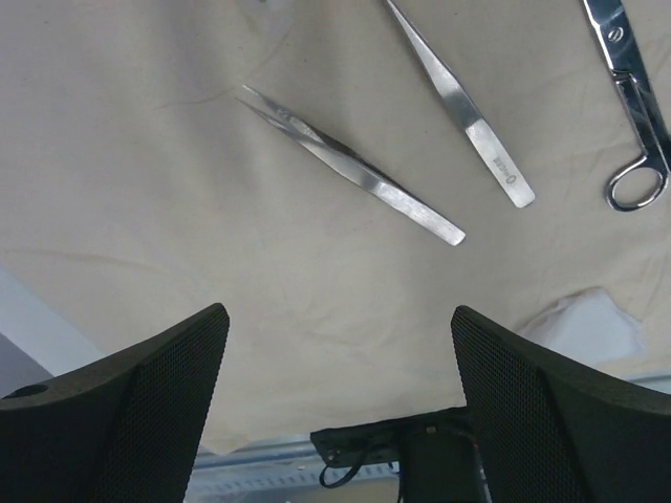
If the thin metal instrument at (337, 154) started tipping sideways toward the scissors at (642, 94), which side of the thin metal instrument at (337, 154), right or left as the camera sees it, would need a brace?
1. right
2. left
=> 1
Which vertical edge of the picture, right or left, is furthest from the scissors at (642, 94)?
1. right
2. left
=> 2
